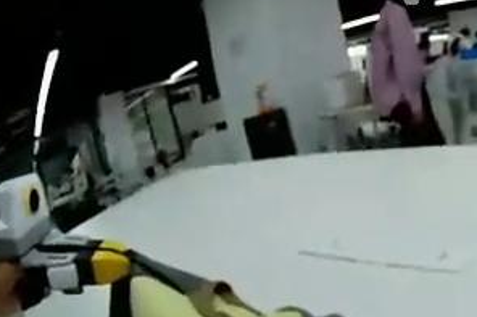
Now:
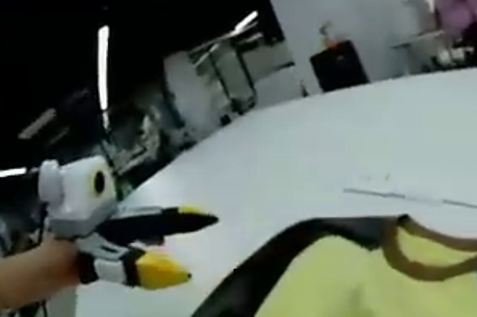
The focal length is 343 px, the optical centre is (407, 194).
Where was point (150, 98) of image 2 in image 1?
[81, 137]
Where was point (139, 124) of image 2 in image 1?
[69, 162]
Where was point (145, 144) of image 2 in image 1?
[73, 183]
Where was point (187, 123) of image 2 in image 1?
[115, 168]
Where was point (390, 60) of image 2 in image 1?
[318, 130]
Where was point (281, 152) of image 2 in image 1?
[226, 213]
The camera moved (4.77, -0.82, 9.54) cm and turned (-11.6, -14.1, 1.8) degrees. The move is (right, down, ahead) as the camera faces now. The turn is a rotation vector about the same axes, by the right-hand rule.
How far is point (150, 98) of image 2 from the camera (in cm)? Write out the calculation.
In image 1: (81, 137)
Lens distortion: too large to triangulate
Depth by eye ≈ 396.5 cm
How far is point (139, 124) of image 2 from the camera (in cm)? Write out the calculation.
In image 1: (69, 162)
Lens distortion: too large to triangulate
Depth by eye ≈ 388.9 cm
